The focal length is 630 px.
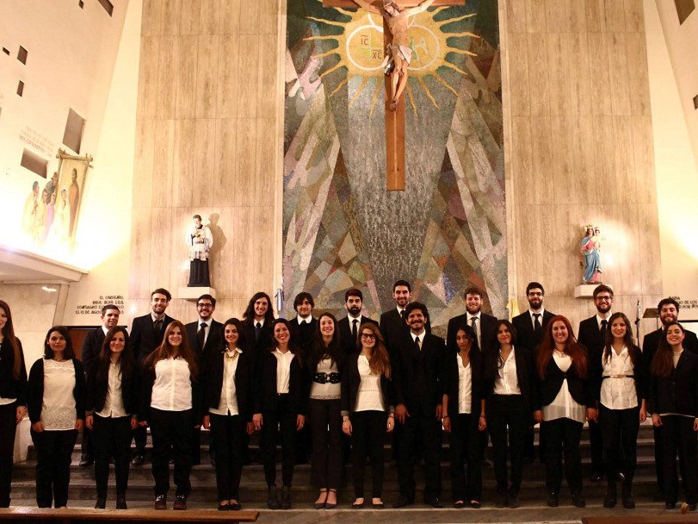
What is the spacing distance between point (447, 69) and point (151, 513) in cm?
764

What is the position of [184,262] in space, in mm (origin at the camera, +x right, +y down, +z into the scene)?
(-2285, 6, 8797)

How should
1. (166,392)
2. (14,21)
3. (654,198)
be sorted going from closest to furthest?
(166,392) < (14,21) < (654,198)

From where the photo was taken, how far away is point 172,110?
359 inches

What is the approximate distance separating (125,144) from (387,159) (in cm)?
395

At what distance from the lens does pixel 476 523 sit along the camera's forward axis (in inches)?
155

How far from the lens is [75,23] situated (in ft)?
25.9

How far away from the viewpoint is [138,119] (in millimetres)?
9129

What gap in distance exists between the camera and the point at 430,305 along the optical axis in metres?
8.51

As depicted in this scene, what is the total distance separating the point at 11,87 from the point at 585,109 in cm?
735

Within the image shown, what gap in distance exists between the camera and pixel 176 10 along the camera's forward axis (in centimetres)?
938

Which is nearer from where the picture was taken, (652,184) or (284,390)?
(284,390)

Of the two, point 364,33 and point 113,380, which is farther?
point 364,33

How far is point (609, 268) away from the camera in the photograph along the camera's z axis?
8596 millimetres

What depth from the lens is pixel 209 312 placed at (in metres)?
5.09

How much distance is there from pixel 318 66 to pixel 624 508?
7073 millimetres

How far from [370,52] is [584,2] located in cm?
326

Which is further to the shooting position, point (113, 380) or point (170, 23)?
point (170, 23)

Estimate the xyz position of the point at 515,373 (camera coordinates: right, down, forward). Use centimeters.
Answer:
(116, 78, 435)

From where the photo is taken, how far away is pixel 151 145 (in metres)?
9.07

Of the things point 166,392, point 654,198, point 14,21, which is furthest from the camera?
point 654,198

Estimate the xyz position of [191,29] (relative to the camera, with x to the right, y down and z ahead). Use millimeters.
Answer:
(-2318, -3417, 9314)

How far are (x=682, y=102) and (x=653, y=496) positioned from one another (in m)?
6.28
